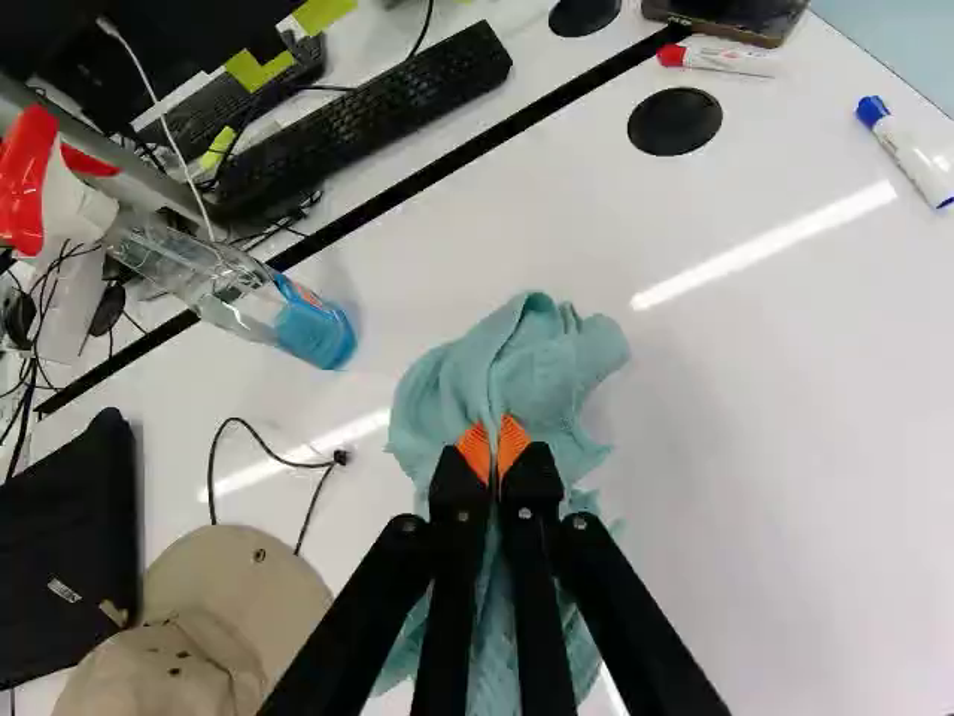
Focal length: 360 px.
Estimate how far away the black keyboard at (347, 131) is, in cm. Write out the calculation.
Real span ≈ 42.5 cm
Edges: (218, 206), (501, 44)
Span in the image = √((501 - 218)² + (206 - 44)²) = 326 px
Distance = focal length × real span / span in the image = 360 × 42.5 / 326 = 46.9 cm
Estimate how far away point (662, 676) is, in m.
0.08
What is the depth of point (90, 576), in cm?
36.4
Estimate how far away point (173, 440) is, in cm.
44.4
